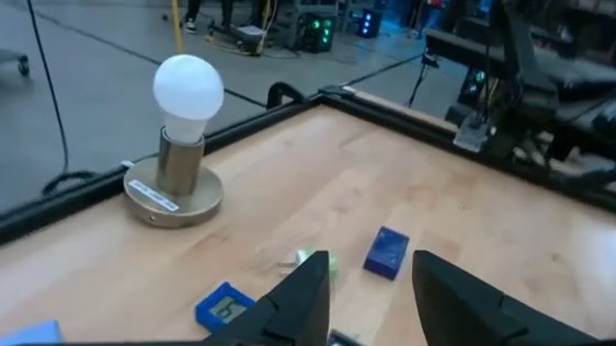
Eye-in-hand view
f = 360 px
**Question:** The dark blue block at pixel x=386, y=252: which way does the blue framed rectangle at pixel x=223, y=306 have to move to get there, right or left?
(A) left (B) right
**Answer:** B

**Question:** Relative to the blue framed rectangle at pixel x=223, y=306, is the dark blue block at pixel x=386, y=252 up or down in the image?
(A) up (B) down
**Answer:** A

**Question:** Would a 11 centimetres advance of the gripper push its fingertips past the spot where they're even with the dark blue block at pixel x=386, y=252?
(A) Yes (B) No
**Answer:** B

